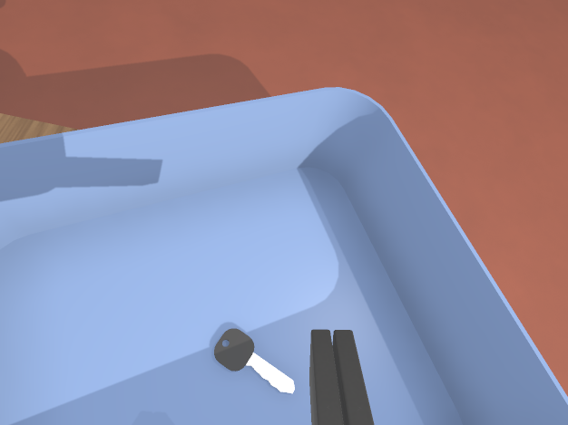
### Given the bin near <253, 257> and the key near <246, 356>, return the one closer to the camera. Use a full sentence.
Of the bin near <253, 257> and the key near <246, 356>, the lower depth value goes to the key.

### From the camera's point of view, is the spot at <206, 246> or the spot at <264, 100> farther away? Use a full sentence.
In this photo, of the spot at <264, 100> and the spot at <206, 246>, the more distant one is the spot at <206, 246>.

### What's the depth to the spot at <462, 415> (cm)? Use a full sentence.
In this image, the depth of the spot at <462, 415> is roughly 19.4 centimetres.

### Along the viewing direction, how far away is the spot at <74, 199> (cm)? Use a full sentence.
In this image, the depth of the spot at <74, 199> is roughly 19.0 centimetres.

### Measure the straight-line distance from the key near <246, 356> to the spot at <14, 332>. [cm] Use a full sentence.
As the crow flies, the key near <246, 356> to the spot at <14, 332> is 12.4 centimetres.

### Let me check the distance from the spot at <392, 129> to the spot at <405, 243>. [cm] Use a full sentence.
The 3D distance between the spot at <392, 129> and the spot at <405, 243> comes to 6.8 centimetres.

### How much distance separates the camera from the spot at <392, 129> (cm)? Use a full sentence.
The camera sees the spot at <392, 129> at a depth of 18.4 centimetres.

